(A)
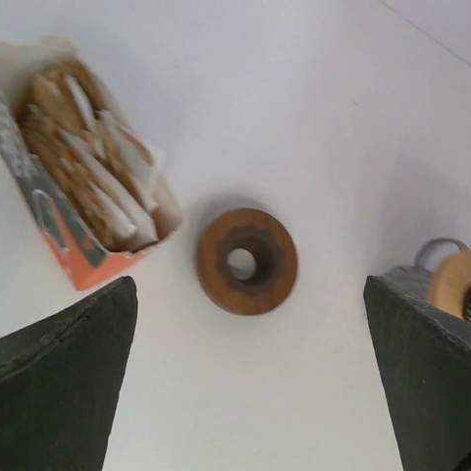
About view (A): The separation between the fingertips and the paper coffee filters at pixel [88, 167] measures 6.2 inches.
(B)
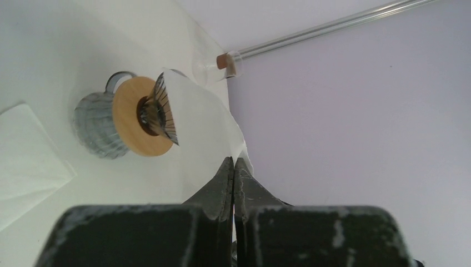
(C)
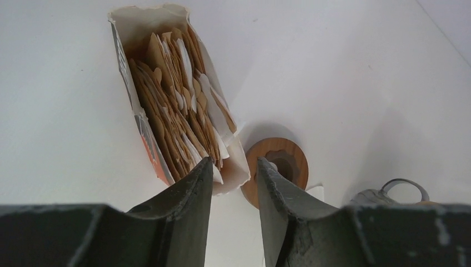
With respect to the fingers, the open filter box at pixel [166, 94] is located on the left.
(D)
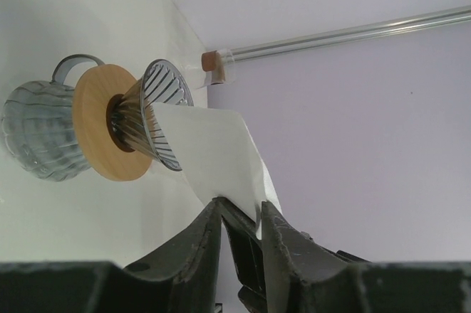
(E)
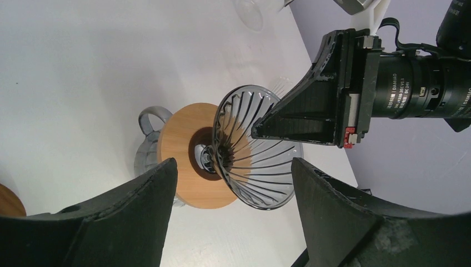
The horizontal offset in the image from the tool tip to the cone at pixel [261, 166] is 1.0 inches to the right.
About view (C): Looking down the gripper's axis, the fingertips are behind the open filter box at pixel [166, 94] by 2.5 inches.
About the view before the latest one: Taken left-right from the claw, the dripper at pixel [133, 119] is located 3.8 inches to the left.
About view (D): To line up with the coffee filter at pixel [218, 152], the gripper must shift left.
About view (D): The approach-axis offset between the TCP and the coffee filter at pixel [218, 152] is 0.9 inches.
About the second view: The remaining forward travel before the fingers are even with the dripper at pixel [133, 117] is 5.6 inches.
